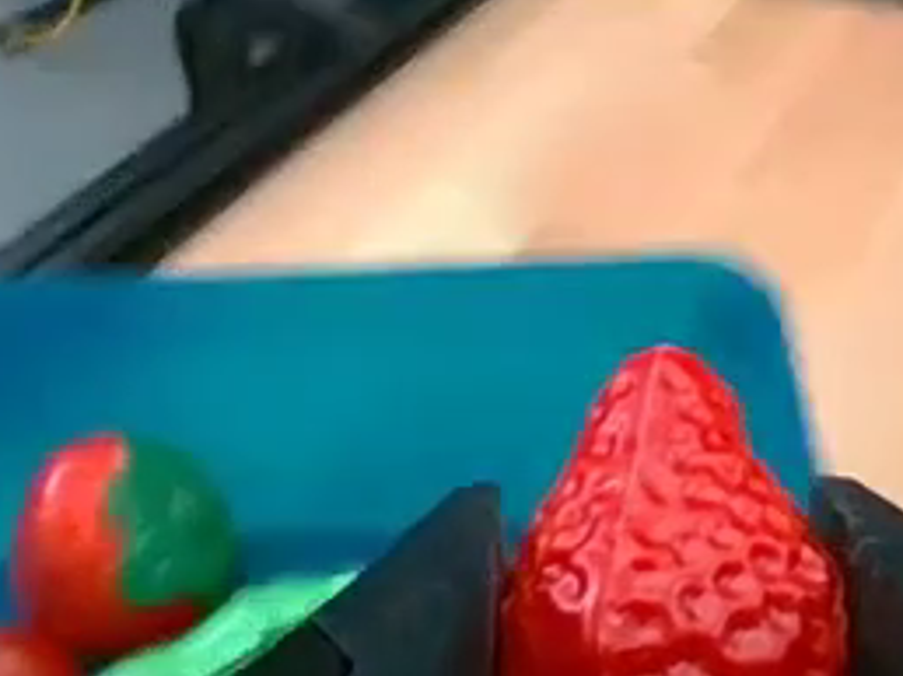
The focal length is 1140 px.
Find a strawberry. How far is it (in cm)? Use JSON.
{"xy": [673, 611], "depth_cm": 8.1}
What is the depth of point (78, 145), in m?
2.136
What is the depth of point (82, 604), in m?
0.210
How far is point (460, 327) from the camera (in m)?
0.230
